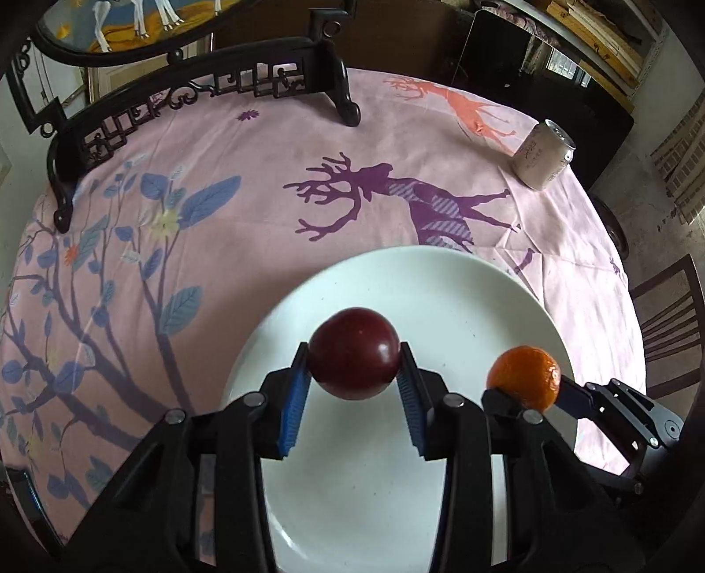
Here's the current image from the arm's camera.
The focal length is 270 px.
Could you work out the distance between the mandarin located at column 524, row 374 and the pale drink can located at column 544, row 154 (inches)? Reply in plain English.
Around 11.1 inches.

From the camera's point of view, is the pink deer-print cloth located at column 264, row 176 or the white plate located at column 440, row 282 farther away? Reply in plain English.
The pink deer-print cloth is further away.

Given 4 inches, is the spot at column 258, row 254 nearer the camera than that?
nope

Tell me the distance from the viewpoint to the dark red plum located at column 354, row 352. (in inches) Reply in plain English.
Estimated at 3.8 inches.

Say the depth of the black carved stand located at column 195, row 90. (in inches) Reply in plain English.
Somewhere near 8.2 inches.

